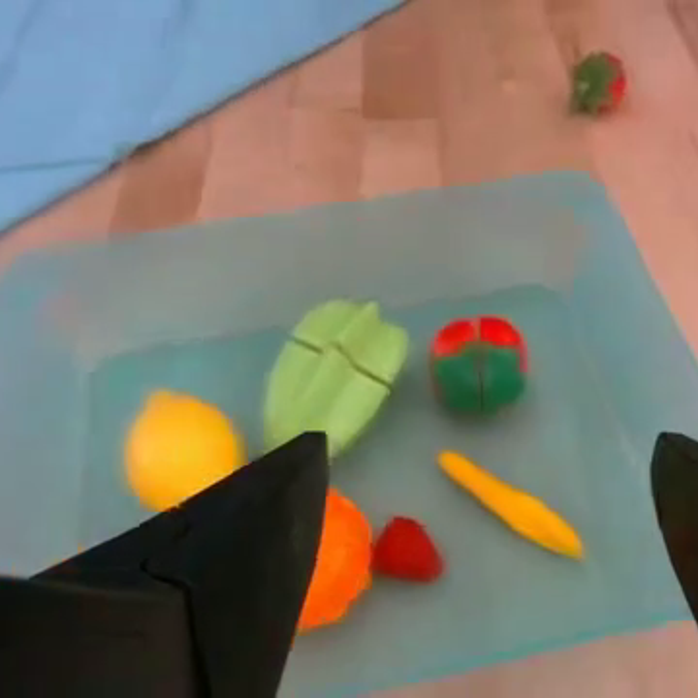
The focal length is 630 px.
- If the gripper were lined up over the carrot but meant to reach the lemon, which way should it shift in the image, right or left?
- left
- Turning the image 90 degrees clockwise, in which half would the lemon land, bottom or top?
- top
